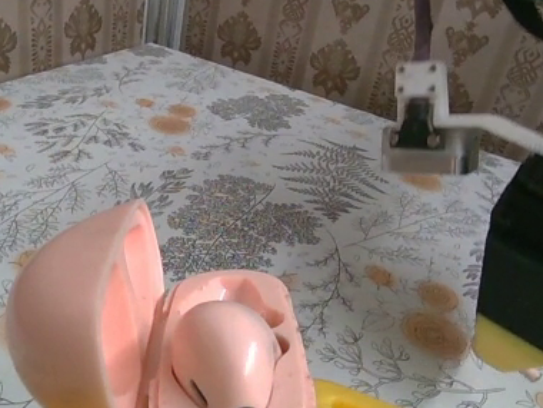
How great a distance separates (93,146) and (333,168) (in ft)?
0.699

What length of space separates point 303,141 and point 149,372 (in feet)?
1.614

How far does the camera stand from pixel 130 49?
0.700m

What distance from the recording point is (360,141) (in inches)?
22.90

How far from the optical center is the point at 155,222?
377 mm

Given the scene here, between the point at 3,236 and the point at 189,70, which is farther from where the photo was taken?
the point at 189,70

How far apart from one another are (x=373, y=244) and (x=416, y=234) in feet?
0.149

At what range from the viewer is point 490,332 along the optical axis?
0.825ft

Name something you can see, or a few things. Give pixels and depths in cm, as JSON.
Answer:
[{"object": "seated earbud", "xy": [223, 377], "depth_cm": 6.2}, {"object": "open salmon-pink plastic charging case", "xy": [149, 355], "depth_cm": 7.4}]

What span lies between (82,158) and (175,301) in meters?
0.380

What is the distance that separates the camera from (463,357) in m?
0.326

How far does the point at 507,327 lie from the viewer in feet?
0.807

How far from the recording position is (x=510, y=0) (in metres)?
0.240

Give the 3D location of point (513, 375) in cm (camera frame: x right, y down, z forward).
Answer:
(13.5, 9.6, 32.2)

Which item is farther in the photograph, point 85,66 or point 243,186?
point 85,66

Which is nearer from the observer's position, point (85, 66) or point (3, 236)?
point (3, 236)

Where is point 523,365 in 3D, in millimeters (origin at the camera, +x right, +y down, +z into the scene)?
(110, 71, 252)

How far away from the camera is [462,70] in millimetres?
665
